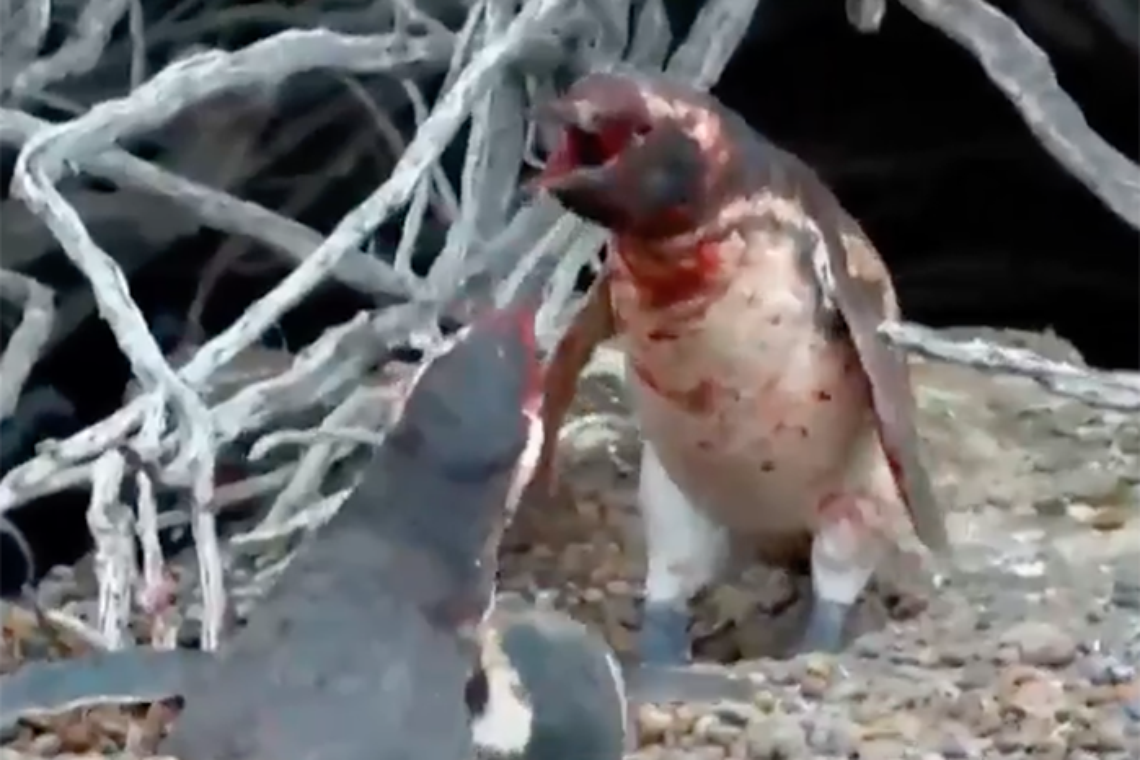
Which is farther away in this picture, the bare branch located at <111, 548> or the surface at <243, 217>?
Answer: The farther one is the surface at <243, 217>.
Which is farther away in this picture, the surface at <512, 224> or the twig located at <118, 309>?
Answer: The farther one is the surface at <512, 224>.
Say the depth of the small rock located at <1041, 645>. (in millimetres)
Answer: Approximately 2281 mm.
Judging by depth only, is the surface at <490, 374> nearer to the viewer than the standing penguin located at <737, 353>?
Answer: yes
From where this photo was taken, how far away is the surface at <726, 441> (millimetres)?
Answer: Roughly 2326 mm.
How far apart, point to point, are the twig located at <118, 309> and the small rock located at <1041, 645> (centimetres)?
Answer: Best guess: 75.5 cm.
